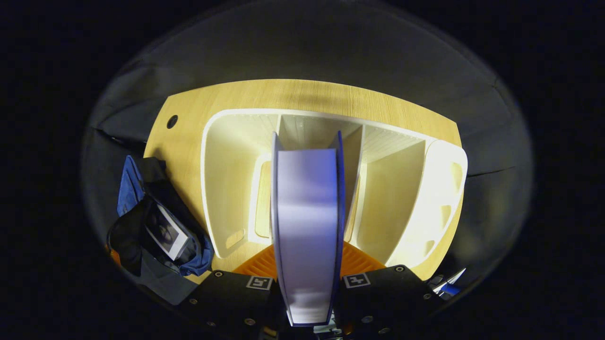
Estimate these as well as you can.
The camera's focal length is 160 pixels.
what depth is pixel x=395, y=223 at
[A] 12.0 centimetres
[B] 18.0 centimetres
B
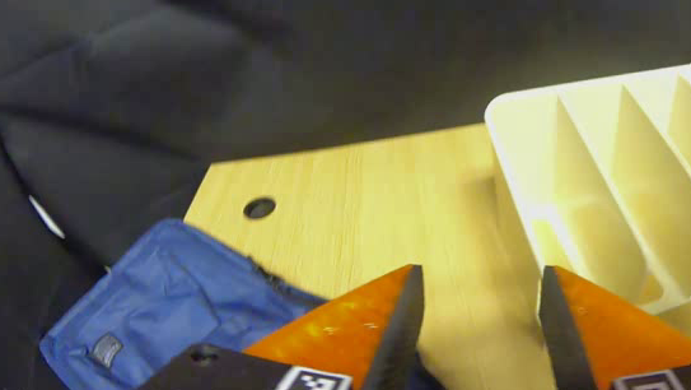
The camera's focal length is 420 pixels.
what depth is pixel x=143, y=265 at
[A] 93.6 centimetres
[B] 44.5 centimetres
B
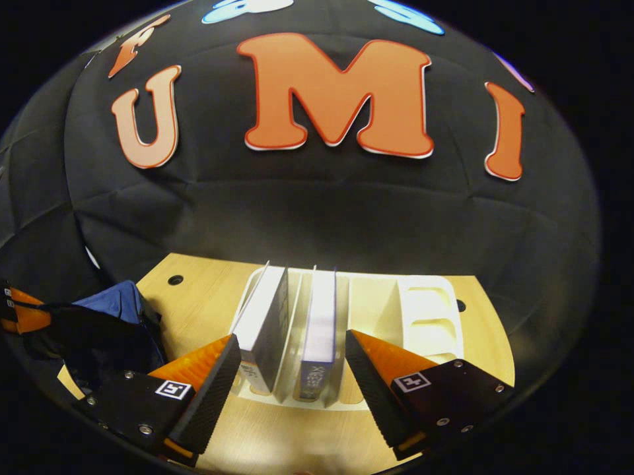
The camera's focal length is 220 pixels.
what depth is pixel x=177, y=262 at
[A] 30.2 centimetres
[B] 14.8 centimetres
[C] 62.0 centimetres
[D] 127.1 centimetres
C
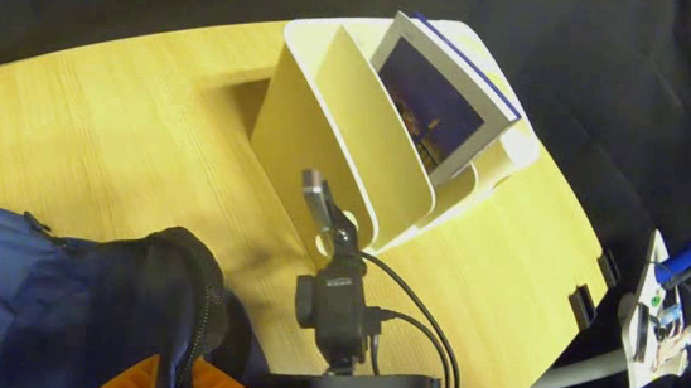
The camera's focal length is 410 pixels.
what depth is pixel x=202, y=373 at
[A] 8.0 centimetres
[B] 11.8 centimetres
B
